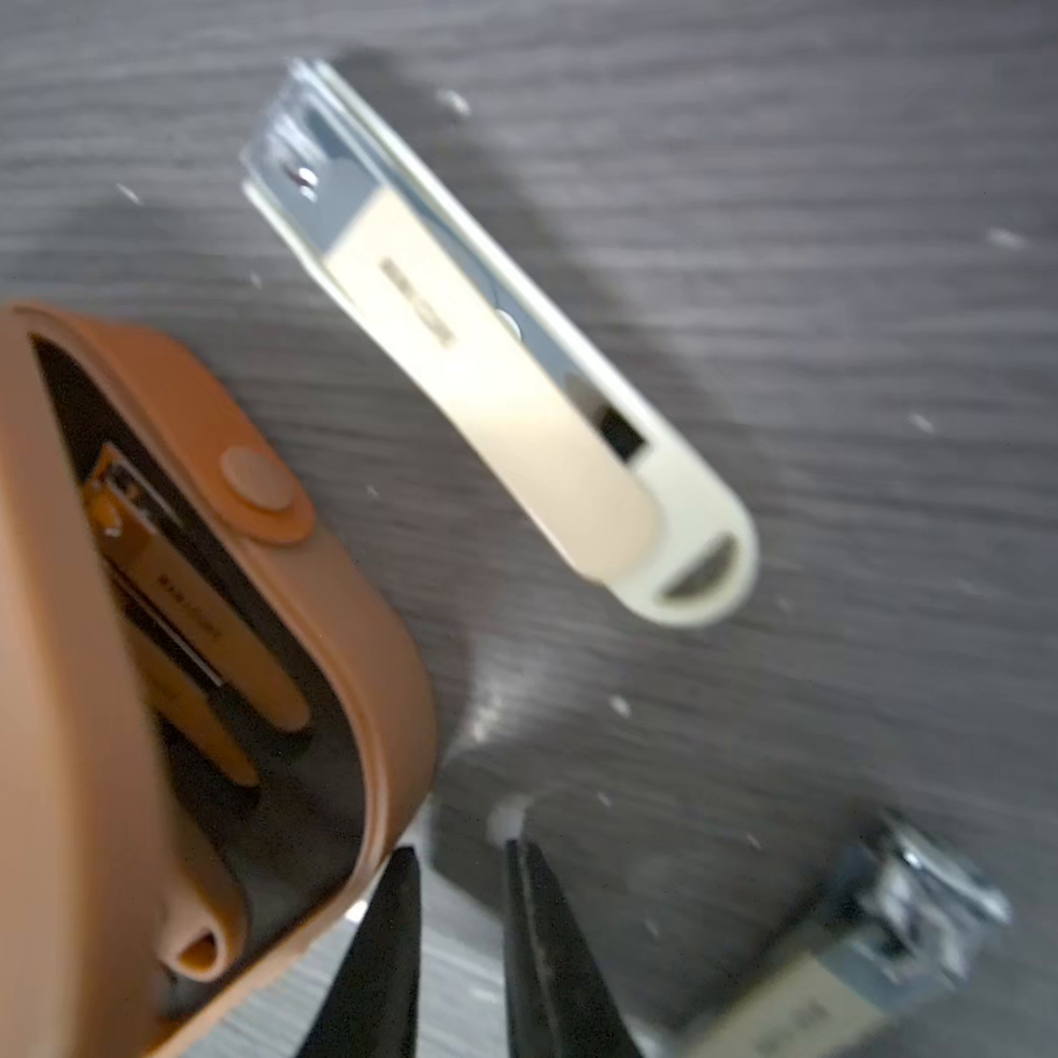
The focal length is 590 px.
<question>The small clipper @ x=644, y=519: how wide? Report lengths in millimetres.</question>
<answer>Looks like 18 mm.</answer>
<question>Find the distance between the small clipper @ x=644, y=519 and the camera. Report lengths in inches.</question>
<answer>I'd say 2.8 in.</answer>
